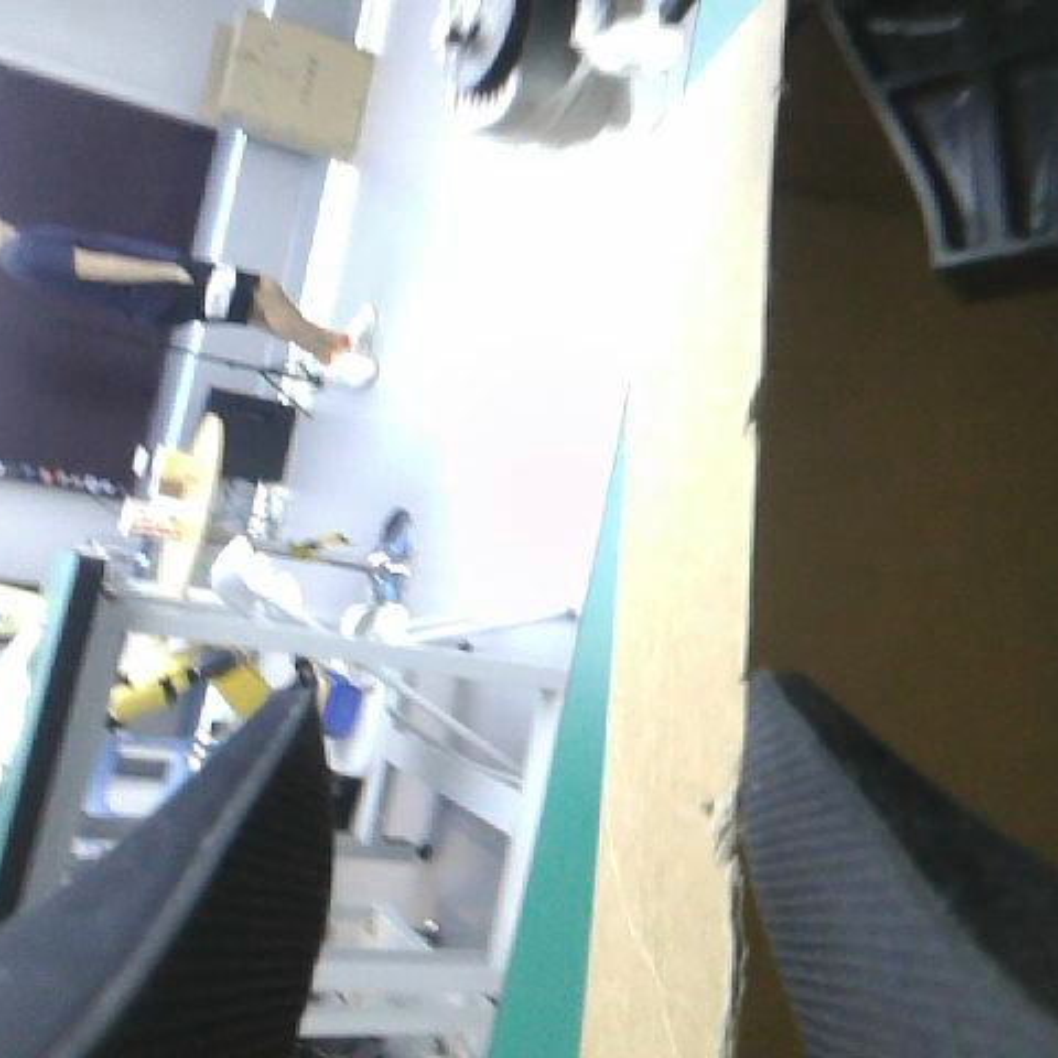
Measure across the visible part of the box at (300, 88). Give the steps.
Actual span ≈ 82.4 cm
Edges: (213, 63), (365, 107)
Apparent span = √((365 - 213)² + (107 - 63)²) = 158 px
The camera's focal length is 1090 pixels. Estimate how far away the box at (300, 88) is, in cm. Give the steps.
Depth = focal length · actual span / apparent span = 1090 · 82.4 / 158 = 568.5 cm
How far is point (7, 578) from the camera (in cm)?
517.4
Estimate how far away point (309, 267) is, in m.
5.924
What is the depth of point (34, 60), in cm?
560.8
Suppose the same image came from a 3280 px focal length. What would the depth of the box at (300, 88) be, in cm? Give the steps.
Depth = focal length · actual span / apparent span = 3280 · 82.4 / 158 = 1710.6 cm
